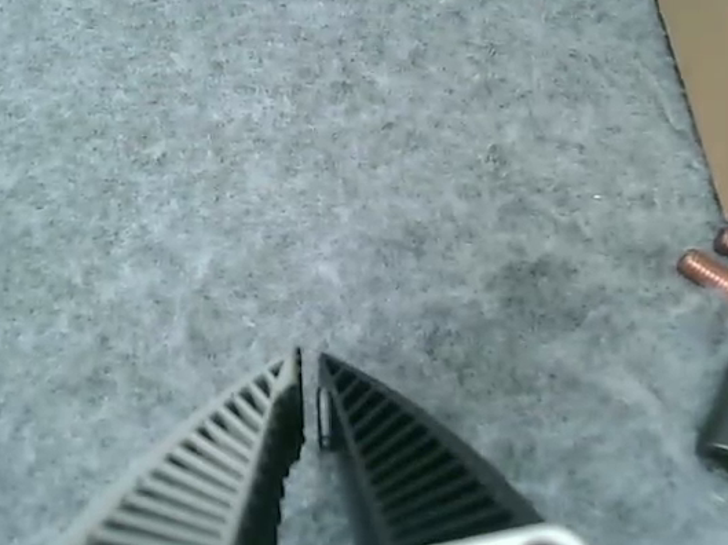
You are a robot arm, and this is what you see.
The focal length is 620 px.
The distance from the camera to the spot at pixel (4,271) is 171mm.
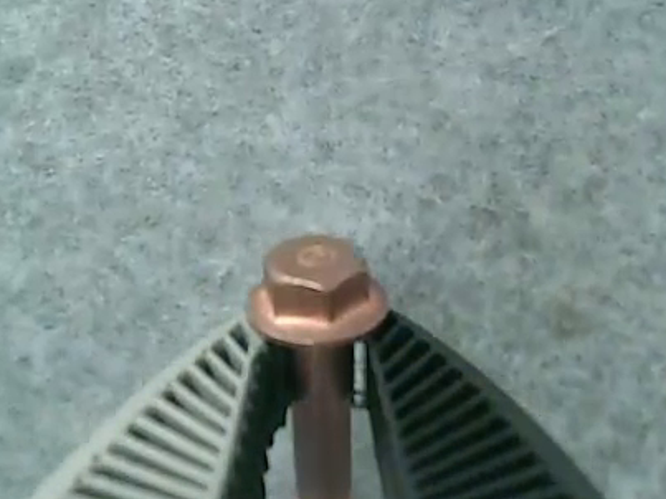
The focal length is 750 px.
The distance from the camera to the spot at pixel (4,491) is 161mm.
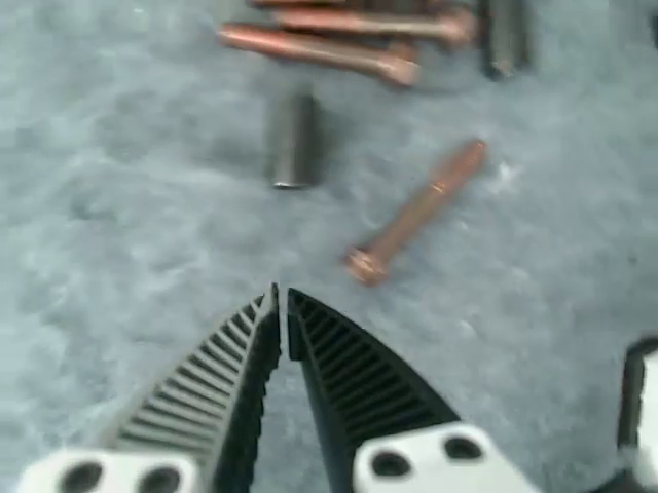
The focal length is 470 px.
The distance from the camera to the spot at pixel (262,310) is 120mm.
